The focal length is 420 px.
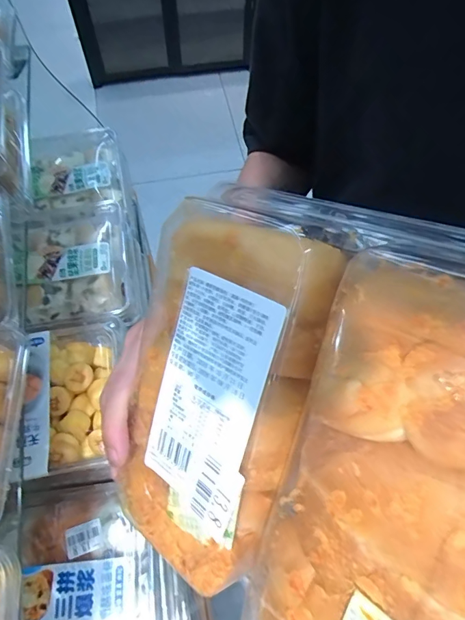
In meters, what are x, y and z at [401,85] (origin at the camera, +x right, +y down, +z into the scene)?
(0.082, -0.109, 0.202)

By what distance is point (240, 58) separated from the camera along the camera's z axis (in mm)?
2012

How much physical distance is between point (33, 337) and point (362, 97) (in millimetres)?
432

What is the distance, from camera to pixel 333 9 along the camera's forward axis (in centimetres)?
21.8

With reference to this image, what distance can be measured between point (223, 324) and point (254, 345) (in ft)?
0.060

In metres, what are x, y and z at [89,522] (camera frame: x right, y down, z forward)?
(-0.161, 0.239, 0.467)

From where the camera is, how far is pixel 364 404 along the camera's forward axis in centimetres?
15.0

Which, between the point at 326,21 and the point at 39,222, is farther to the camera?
the point at 39,222

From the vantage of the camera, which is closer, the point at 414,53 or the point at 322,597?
the point at 322,597

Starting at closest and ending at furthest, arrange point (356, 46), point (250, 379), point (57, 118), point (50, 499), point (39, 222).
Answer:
point (250, 379)
point (356, 46)
point (50, 499)
point (39, 222)
point (57, 118)

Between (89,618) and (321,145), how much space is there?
497mm

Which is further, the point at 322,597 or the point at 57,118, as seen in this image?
the point at 57,118

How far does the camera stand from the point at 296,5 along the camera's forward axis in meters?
0.242

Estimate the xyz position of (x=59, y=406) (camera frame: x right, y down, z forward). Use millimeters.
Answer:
(-199, 111, 476)

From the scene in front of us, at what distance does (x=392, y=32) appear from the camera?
0.196 meters

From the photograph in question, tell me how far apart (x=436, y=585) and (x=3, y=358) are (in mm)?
364

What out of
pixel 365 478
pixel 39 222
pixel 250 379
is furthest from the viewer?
pixel 39 222

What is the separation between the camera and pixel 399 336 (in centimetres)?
14.5

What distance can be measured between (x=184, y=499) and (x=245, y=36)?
2.293 m

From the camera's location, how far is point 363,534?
15.2 centimetres

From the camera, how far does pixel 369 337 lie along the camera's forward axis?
0.494 feet

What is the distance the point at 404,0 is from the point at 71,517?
540mm

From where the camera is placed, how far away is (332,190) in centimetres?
29.1
